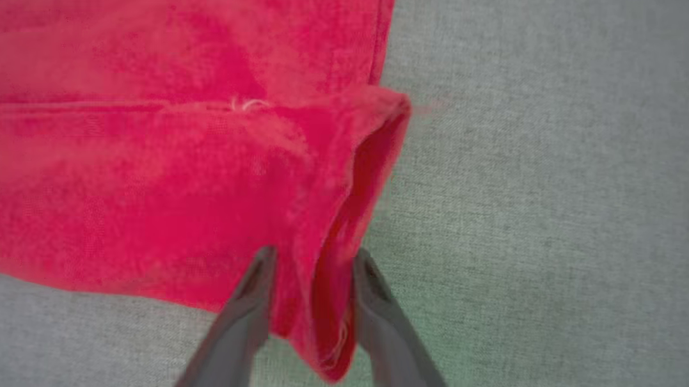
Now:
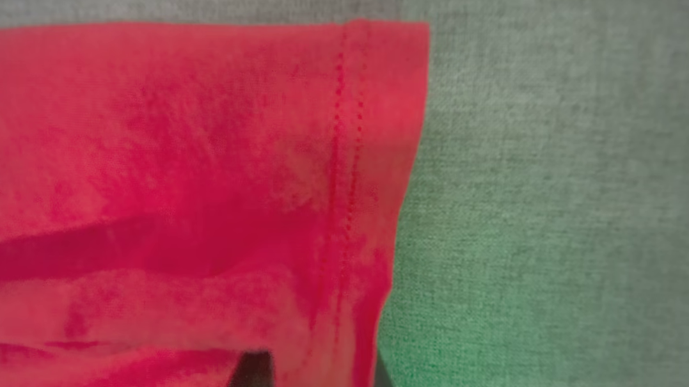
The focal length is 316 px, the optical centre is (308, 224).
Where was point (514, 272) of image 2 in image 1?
[462, 144]
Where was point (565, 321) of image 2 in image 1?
[499, 182]
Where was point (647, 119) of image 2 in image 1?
[530, 65]
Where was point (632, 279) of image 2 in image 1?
[536, 157]
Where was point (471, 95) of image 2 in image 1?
[432, 39]
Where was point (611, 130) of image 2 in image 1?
[510, 68]
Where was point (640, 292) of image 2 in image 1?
[543, 166]
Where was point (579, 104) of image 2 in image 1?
[491, 52]
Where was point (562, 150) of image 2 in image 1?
[484, 74]
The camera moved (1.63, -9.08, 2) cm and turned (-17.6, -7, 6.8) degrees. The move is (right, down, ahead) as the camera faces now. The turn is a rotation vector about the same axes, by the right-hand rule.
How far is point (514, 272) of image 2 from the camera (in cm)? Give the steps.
Match in image 1: (462, 144)
Lens distortion: small
With the camera's turn undone = (462, 144) rotated by (17.6, 7, -6.8) degrees = (523, -10)
Shift in y = -10 − 272 = -282 px
Pixels from centre = -10 − 224 = -234 px
Depth = (focal length × move down − pixels from centre × move ahead) / shift = (316 × (-9.08) − (-234) × 2) / (-282) = (-2869.28 − (-468)) / (-282) = -2401.28 / (-282) = 8.5 cm
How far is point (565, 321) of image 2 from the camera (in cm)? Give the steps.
Match in image 1: (499, 182)
Lens distortion: too large to triangulate
Depth ≈ 8.6 cm
